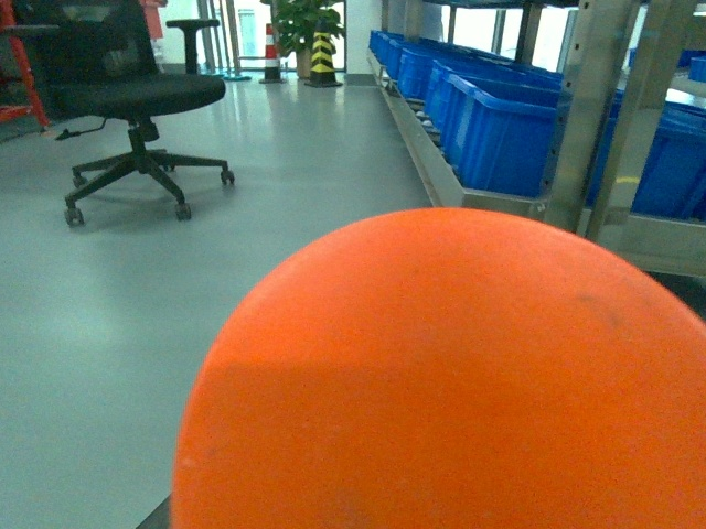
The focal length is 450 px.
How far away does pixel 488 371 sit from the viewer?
68mm

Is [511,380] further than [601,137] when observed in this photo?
No

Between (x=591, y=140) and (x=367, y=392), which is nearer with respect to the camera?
(x=367, y=392)

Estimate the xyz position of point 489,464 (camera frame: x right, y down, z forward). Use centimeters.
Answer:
(1.8, 2.6, 6.1)

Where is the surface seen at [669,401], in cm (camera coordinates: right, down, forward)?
(4.7, 2.0, 6.7)

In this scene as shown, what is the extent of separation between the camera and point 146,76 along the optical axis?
1.671 meters

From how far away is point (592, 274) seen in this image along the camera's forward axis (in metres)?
0.083

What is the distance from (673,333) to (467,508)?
0.156 feet

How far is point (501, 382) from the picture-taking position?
0.219ft

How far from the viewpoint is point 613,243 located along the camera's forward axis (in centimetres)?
70.0

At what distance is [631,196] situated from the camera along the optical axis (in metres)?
0.662

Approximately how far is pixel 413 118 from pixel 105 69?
46.75 inches

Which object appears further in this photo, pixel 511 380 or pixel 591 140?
pixel 591 140

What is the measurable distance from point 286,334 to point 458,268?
33 millimetres

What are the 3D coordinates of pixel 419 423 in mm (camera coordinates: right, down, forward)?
(9, 22, 64)

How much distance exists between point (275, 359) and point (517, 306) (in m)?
0.042

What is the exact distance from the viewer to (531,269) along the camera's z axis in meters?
0.083

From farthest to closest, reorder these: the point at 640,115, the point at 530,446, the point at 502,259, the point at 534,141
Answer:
the point at 534,141, the point at 640,115, the point at 502,259, the point at 530,446

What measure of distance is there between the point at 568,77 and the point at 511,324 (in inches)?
28.08

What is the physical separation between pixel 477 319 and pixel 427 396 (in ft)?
0.052

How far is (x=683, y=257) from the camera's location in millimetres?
849

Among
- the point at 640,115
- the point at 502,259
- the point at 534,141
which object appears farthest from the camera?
the point at 534,141

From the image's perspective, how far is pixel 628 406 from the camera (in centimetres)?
6.5
